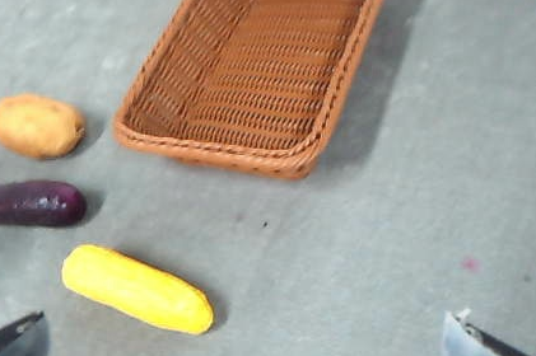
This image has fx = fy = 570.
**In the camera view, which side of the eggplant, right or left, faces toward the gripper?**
right

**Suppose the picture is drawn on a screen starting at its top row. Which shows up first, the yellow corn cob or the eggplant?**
the eggplant

